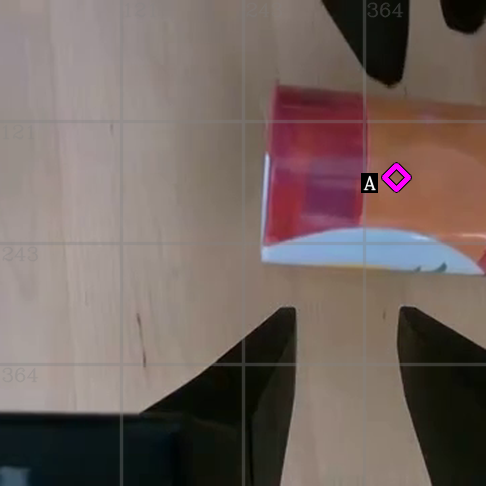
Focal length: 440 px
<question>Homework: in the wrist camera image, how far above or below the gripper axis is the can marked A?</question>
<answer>That's 3.0 cm up, gripper frame.</answer>
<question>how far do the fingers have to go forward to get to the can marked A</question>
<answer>Around 3.6 cm forward.</answer>
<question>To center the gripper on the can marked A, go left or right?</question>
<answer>Hmm, right.</answer>
